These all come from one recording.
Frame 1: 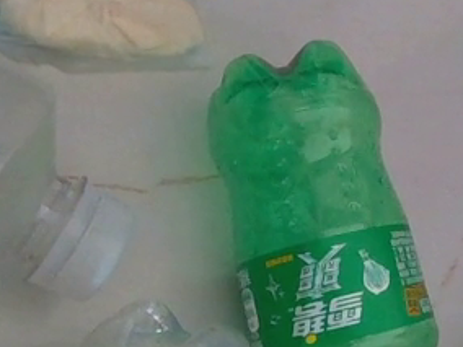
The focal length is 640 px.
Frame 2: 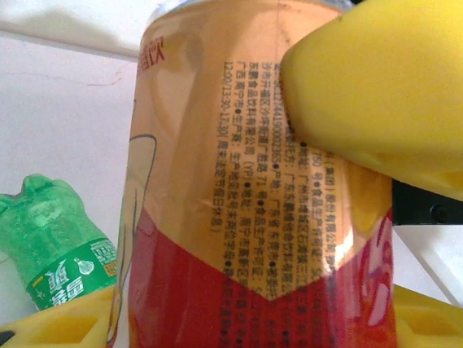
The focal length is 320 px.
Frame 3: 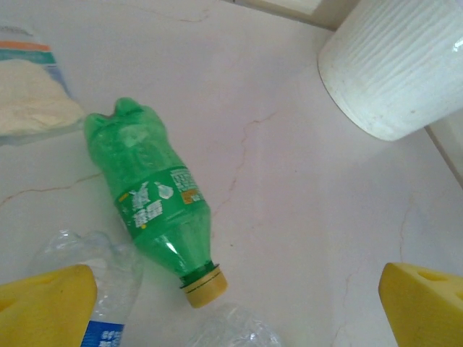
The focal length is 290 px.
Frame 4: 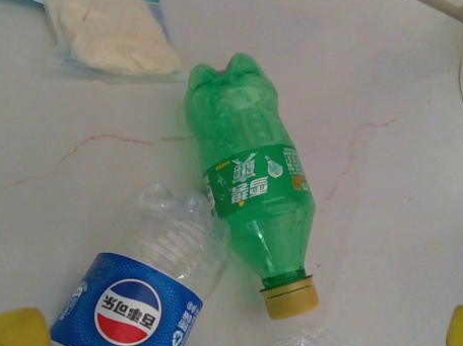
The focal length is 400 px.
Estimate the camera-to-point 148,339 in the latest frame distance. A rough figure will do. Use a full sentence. The depth of point 148,339 in the latest frame is 159 mm.
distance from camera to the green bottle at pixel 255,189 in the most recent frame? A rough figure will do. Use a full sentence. The estimated depth of the green bottle at pixel 255,189 in the most recent frame from the camera is 216 mm.
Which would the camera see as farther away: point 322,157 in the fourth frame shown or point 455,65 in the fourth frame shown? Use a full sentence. As for point 322,157 in the fourth frame shown and point 455,65 in the fourth frame shown, the farther away is point 455,65 in the fourth frame shown.
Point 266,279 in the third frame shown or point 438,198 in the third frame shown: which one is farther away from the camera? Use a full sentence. Seen from the camera, of point 266,279 in the third frame shown and point 438,198 in the third frame shown the further one is point 438,198 in the third frame shown.
